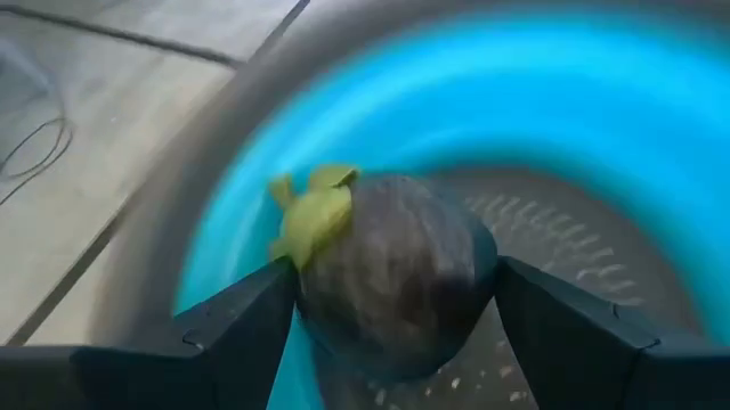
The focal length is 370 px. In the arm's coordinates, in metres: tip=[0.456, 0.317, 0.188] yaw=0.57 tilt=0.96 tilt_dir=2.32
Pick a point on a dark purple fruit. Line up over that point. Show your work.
Dark purple fruit: at (388, 303)
Going straight down, the gripper lands at: (401, 273)
Error right in the image ≈ -0.001 m
Error up in the image ≈ -0.014 m
Image right, in the arm's axes = (cos(yaw), sin(yaw)) = (cos(0.57), sin(0.57)) = (0.842, 0.540)
Image up, in the arm's axes = (-sin(yaw), cos(yaw)) = (-0.540, 0.842)
Move = error right * image right + error up * image up = -0.001 * (0.842, 0.540) + (-0.014) * (-0.540, 0.842) = (0.007, -0.012) m
Goal = tip + move = (0.456, 0.317) + (0.007, -0.012) = (0.463, 0.305) m
Length of the move = sqrt(0.007^2 + (-0.012)^2) = 0.014 m
Lined up before the move (within 0.02 m)? 0.014 < 0.02, so yes
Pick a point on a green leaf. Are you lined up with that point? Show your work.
Green leaf: at (316, 222)
Going straight down, the gripper lands at: (401, 273)
Error right in the image ≈ -0.018 m
Error up in the image ≈ 0.007 m
Image right, in the arm's axes = (cos(yaw), sin(yaw)) = (cos(0.57), sin(0.57)) = (0.842, 0.540)
Image up, in the arm's axes = (-sin(yaw), cos(yaw)) = (-0.540, 0.842)
Move = error right * image right + error up * image up = -0.018 * (0.842, 0.540) + 0.007 * (-0.540, 0.842) = (-0.019, -0.004) m
Goal = tip + move = (0.456, 0.317) + (-0.019, -0.004) = (0.437, 0.313) m
Length of the move = sqrt((-0.019)^2 + (-0.004)^2) = 0.019 m
Lined up (within 0.02 m)? 0.019 < 0.02, so yes
